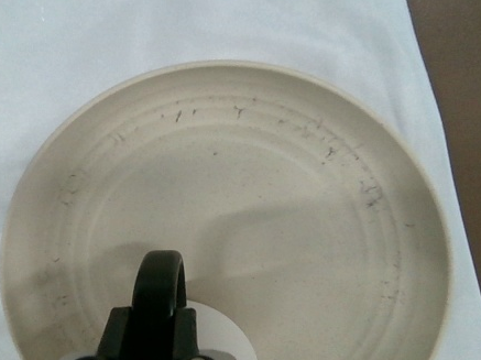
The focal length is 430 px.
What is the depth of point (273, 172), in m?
0.221
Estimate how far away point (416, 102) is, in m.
0.216
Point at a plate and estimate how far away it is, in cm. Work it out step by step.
Location: (299, 213)
Edges: (11, 204), (449, 258)
Size in pixels = sqrt((449 - 11)**2 + (258 - 204)**2) = 441 px
Real size ~ 22.6 cm
Distance = focal length * real size / size in pixels = 430 * 22.6 / 441 = 22.0 cm
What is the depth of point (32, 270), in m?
0.229
